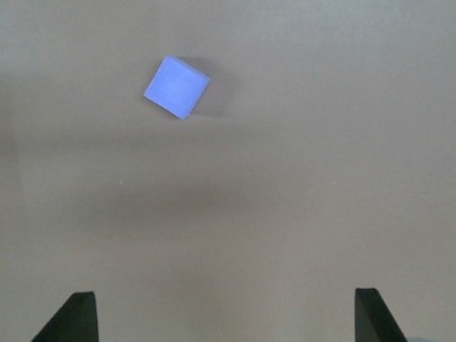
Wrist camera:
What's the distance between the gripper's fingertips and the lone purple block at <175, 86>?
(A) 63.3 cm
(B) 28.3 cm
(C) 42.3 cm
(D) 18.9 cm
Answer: C
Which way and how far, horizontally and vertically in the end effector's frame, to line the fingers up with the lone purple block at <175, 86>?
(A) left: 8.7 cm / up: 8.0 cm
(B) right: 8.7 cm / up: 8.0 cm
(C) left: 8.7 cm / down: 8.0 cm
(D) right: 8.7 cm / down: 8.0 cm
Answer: A
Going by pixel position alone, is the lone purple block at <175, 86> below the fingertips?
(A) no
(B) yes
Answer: A
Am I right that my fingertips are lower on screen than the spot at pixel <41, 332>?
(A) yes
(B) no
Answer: B
